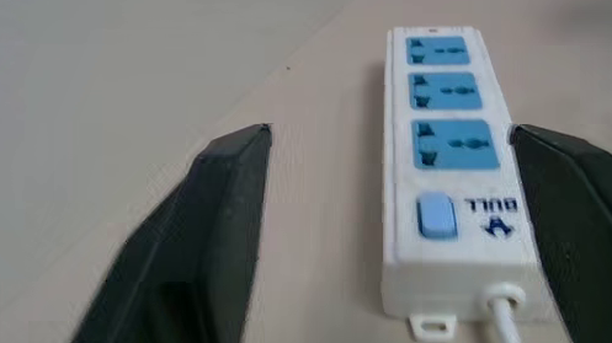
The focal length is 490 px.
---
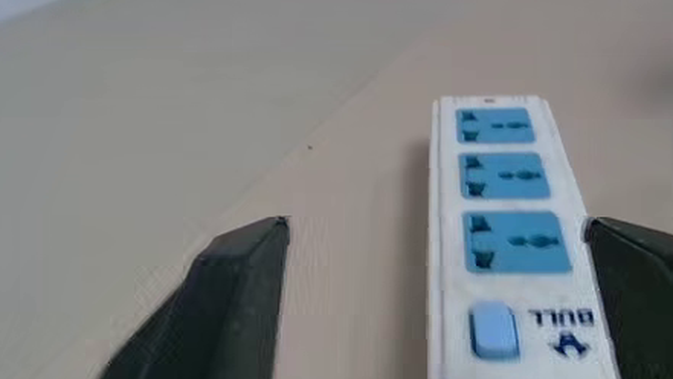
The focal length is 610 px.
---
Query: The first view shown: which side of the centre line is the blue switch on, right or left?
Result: Right
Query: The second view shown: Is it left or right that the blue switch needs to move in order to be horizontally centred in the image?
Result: Left
